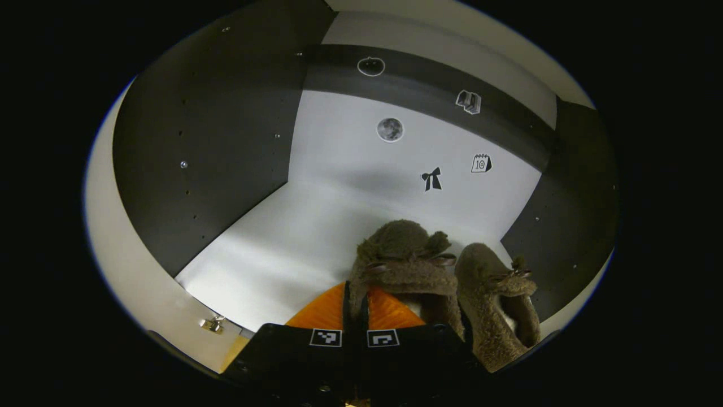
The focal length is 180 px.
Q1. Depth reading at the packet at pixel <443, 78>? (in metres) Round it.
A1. Not in this picture

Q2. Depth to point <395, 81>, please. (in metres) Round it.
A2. 0.20 m

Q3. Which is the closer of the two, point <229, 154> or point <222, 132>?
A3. Point <222, 132>

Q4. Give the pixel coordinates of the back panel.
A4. <361, 181>

